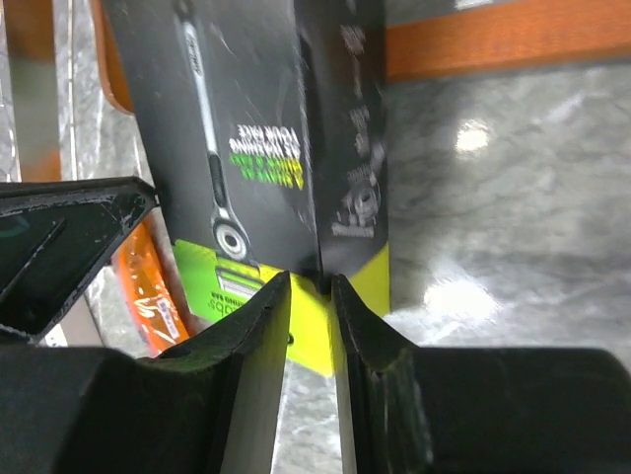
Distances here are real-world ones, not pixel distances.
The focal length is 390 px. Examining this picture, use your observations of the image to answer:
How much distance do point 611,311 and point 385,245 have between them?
92mm

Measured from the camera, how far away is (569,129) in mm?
142

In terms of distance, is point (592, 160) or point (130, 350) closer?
point (592, 160)

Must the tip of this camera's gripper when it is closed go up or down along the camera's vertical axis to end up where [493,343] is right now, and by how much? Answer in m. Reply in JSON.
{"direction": "down", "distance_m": 0.030}

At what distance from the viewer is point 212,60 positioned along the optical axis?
0.435ft

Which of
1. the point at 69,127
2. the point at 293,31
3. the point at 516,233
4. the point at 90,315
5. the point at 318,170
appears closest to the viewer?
the point at 293,31

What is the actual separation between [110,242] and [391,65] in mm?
145

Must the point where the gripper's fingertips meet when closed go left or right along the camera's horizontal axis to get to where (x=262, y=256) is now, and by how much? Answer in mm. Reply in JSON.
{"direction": "left", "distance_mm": 20}

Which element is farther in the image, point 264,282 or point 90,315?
point 90,315

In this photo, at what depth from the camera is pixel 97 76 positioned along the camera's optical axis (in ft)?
1.096

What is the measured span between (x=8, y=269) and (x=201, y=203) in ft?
0.274

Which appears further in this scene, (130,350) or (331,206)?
(130,350)

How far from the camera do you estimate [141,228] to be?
1.049 ft

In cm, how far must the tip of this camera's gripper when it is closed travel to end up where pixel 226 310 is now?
6.9

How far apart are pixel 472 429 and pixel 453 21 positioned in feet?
0.483

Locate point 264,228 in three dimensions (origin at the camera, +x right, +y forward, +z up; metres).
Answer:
(-0.023, 0.153, 0.003)

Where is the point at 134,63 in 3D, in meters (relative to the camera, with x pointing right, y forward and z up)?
(-0.077, 0.157, 0.070)

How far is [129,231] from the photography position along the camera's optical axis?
0.178m

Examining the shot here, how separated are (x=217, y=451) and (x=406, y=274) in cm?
14.0

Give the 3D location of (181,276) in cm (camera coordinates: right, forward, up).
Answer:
(-7.6, 20.9, -2.2)

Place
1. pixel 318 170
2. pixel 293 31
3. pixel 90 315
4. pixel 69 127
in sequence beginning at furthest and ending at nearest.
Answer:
pixel 90 315
pixel 69 127
pixel 318 170
pixel 293 31

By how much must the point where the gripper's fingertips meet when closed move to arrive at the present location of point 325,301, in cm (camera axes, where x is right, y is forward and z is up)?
(0.6, 0.1, -0.7)

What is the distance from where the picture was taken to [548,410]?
31 mm

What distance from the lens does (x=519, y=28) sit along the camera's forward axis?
0.416 feet

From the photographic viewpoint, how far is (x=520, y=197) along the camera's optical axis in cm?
15.7

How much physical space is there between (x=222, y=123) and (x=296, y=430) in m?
0.212

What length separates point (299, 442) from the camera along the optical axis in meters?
0.263
